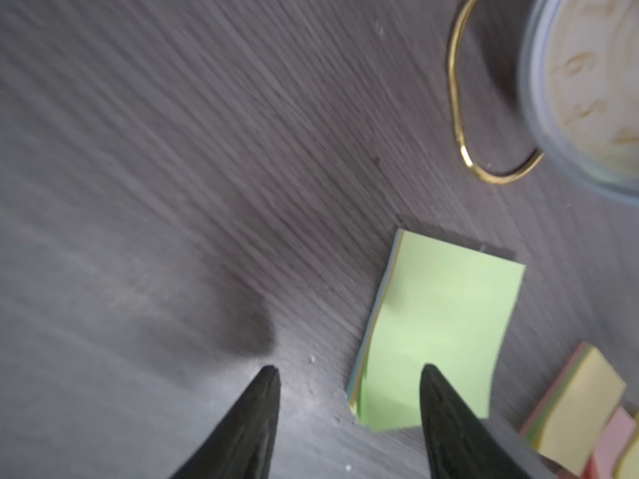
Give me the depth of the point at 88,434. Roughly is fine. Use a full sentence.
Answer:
The photo places the point at 88,434 at a depth of 0.09 meters.
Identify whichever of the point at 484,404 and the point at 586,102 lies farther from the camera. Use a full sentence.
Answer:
Of the point at 484,404 and the point at 586,102, the one with the larger depth is the point at 484,404.
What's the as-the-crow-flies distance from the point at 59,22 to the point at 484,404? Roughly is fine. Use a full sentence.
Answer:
Taking depth into account, the point at 59,22 and the point at 484,404 are 0.22 meters apart.
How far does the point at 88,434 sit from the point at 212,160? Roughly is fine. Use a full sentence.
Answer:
The point at 212,160 and the point at 88,434 sit about 0.09 meters from each other.
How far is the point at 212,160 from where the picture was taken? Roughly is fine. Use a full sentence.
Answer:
The point at 212,160 sits 0.08 meters from the camera.
